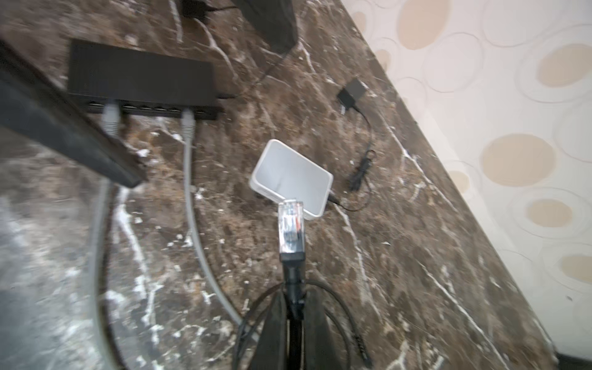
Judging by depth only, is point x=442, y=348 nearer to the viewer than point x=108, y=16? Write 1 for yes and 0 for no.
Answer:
0
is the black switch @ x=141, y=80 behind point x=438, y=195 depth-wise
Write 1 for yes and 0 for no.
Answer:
0
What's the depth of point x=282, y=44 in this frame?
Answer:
9.2 cm
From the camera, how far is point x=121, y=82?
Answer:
22.2 cm
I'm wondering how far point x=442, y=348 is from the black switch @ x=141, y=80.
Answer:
53.4 cm
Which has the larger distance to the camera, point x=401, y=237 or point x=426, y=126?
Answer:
point x=426, y=126
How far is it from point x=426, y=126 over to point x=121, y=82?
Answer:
58.5 cm
